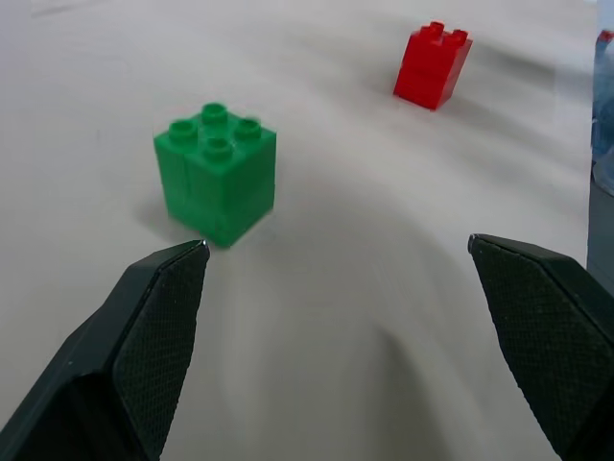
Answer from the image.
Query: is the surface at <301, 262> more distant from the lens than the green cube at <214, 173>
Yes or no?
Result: yes
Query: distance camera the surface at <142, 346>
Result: 6 cm or so.
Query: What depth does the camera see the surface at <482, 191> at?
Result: I'd estimate 19 cm.
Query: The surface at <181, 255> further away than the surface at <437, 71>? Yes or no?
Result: no
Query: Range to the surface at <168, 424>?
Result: 7 cm.
